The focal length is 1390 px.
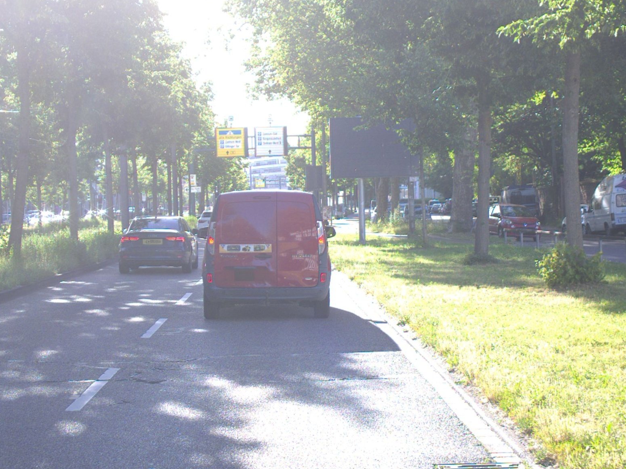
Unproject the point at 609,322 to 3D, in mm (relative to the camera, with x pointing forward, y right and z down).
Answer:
(16021, 3404, 1013)

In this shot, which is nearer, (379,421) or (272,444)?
(272,444)

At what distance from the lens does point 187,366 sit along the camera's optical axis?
13456 mm

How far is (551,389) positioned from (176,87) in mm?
41695

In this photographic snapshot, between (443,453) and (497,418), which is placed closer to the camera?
(443,453)

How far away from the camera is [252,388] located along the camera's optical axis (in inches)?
473

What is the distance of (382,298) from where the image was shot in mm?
22985

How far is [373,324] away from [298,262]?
1.33m

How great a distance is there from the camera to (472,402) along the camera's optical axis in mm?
11200

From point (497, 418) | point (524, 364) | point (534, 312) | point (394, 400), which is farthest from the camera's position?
point (534, 312)

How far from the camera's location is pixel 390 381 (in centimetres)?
1248

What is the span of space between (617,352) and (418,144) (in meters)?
30.3

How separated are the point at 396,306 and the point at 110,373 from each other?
27.1ft

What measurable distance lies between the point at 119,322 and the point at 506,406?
9377 millimetres

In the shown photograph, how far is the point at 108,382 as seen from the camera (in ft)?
40.3

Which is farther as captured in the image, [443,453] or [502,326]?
[502,326]

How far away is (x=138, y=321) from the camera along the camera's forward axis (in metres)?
18.9

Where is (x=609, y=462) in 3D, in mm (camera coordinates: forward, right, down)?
(7788, 1656, 1269)

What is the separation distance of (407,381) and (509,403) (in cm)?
222

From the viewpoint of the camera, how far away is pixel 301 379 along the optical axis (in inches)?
494

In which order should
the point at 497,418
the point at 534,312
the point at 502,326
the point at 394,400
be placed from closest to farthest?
the point at 497,418, the point at 394,400, the point at 502,326, the point at 534,312

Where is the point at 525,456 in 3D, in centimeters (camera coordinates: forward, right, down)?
(874, 133, 139)

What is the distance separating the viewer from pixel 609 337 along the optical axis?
14270mm
